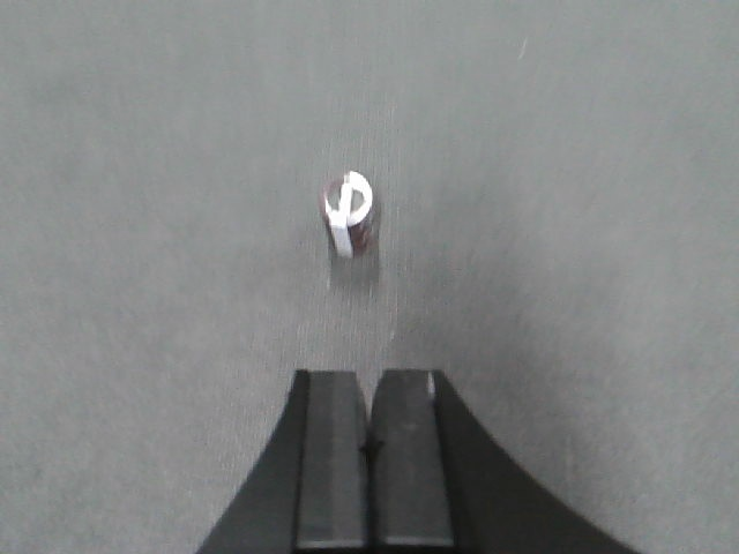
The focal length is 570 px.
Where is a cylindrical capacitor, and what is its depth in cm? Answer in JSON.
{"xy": [348, 199], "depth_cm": 27.8}
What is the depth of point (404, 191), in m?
0.355
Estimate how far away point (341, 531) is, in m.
0.073
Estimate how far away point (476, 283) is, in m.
0.328
